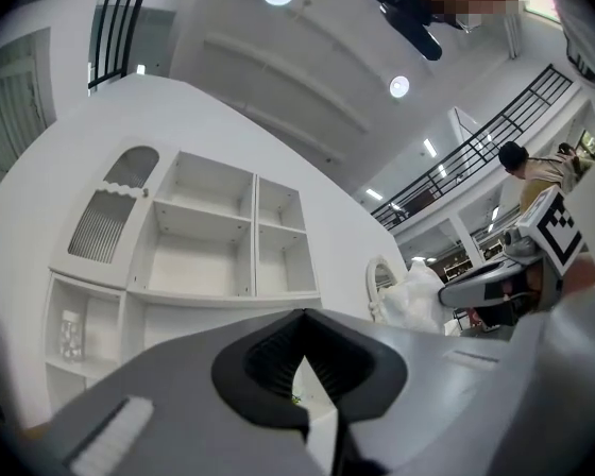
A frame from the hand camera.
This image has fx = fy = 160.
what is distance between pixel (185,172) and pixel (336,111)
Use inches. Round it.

201 inches

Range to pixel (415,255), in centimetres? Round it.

549 centimetres

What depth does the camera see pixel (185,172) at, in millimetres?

706 millimetres

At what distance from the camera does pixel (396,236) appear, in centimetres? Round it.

415 centimetres

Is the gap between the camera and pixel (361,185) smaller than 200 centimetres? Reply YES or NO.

NO

